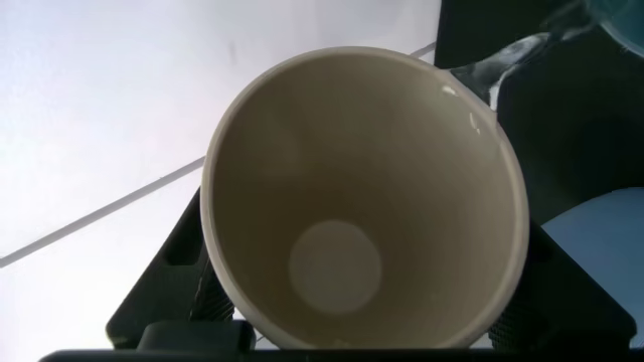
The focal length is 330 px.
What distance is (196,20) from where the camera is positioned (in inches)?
9.21

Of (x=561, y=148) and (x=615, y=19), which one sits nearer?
(x=615, y=19)

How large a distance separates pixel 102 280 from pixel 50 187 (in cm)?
10.5

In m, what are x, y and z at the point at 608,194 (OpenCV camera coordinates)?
(0.200, 0.010, 0.220)

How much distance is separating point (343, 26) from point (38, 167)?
272 millimetres

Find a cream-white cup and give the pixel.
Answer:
(332, 151)

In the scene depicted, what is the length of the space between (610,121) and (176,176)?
32.4 centimetres

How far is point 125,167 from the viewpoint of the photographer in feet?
0.92

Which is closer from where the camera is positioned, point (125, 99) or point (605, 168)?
point (605, 168)

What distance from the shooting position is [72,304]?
0.32m

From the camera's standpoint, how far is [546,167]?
252 mm

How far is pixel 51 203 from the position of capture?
27.9cm

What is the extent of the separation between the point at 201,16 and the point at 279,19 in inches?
2.21

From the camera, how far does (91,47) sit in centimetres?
22.7

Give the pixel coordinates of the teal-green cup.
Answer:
(622, 12)

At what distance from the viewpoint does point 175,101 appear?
10.29 inches

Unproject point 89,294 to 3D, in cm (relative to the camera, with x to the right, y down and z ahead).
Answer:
(-22.7, 11.5, 32.3)

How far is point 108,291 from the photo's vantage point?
0.33 metres
